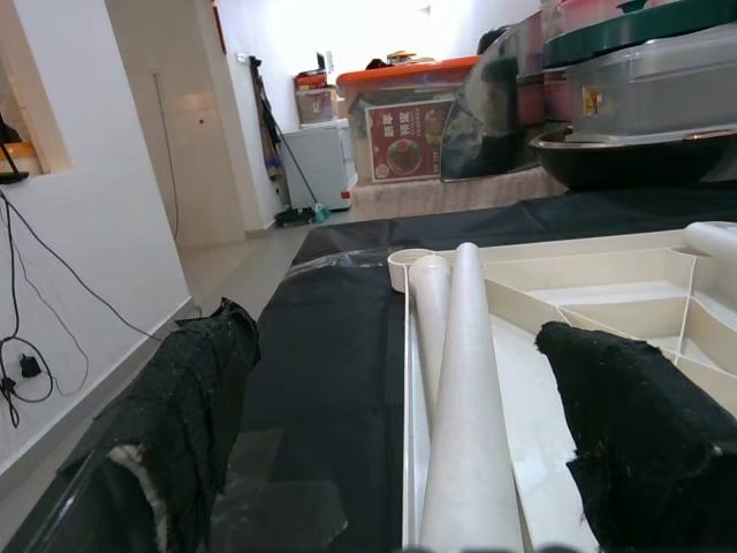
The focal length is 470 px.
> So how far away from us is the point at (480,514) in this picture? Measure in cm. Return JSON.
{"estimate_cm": 16.6}
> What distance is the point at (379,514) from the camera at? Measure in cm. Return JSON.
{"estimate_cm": 24.1}
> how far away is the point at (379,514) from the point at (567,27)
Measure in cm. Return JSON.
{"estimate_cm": 128.6}
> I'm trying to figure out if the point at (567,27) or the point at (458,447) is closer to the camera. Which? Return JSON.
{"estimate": "point at (458,447)"}
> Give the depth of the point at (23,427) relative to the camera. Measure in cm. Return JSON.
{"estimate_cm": 138.0}
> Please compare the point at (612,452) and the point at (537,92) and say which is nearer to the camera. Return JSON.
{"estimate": "point at (612,452)"}
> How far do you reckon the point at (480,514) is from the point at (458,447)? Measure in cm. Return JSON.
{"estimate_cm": 3.7}
